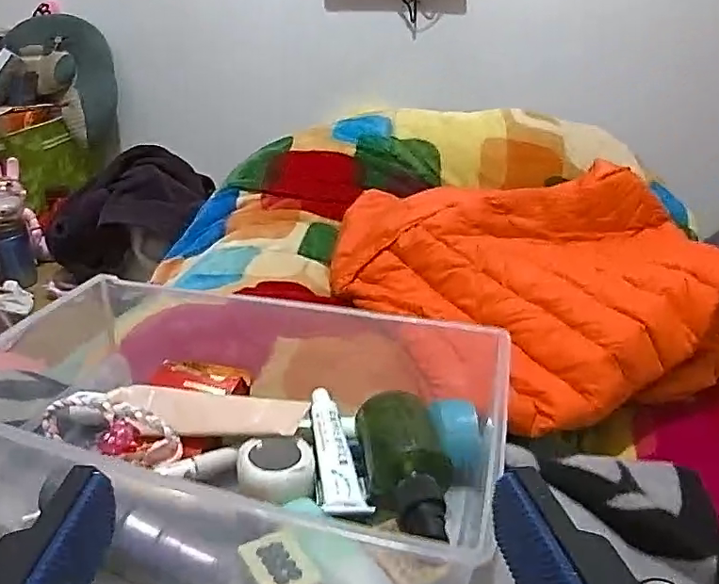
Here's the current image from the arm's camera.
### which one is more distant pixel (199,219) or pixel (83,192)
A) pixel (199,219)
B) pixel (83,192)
B) pixel (83,192)

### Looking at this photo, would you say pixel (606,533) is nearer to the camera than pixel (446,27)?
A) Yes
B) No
A) Yes

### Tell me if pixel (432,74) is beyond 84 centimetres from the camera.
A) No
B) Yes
B) Yes

